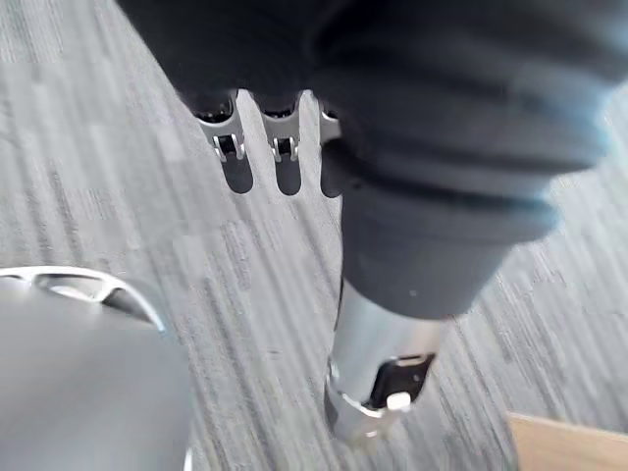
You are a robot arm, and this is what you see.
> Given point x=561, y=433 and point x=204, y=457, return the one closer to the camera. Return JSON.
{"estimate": "point x=204, y=457"}
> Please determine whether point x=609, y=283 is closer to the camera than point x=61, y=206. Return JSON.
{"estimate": false}
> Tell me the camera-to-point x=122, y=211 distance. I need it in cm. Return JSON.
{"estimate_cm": 52.6}
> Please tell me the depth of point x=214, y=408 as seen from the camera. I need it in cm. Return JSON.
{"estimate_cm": 50.7}
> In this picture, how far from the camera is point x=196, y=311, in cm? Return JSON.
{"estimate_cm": 53.4}
